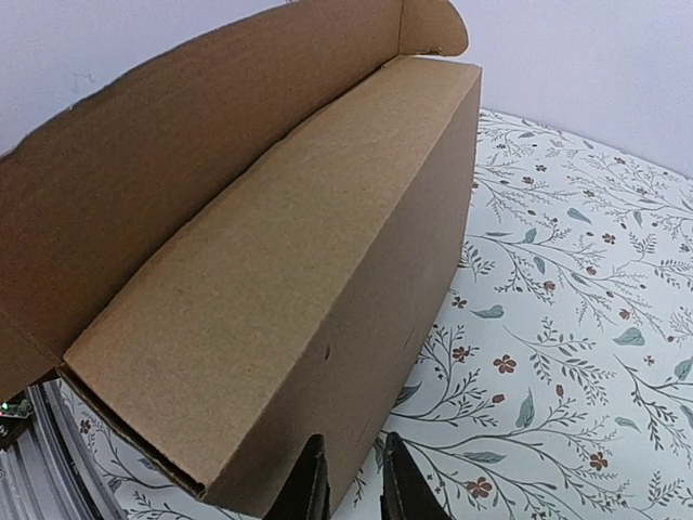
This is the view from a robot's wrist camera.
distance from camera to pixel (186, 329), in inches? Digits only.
3

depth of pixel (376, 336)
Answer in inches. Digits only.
5

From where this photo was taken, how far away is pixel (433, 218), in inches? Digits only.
6

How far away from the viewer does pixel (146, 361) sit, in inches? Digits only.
3

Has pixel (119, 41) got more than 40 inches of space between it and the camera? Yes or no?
no

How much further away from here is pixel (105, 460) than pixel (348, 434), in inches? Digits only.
3

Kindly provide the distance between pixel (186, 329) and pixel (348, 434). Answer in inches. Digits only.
4

